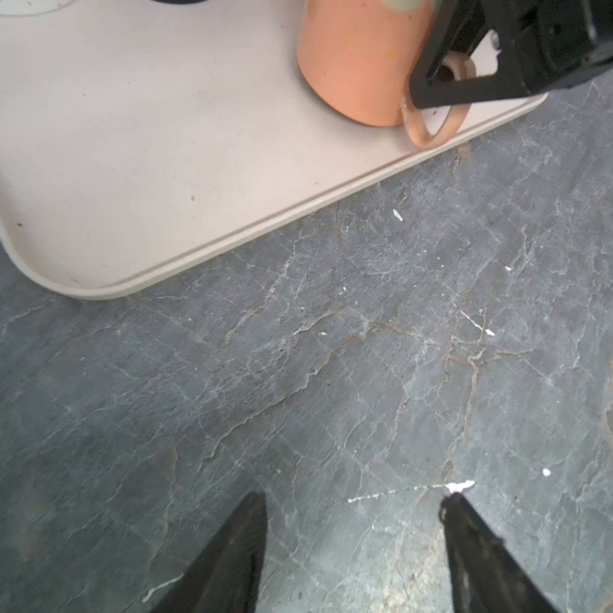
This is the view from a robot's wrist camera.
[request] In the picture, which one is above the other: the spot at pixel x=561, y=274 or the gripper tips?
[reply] In the picture, the spot at pixel x=561, y=274 is above the gripper tips.
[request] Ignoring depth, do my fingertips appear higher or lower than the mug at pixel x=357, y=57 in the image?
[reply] The fingertips are lower in the image.
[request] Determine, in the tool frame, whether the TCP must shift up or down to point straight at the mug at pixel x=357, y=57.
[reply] Shift up.
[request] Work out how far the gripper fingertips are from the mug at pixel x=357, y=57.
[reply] About 21 cm straight-line.
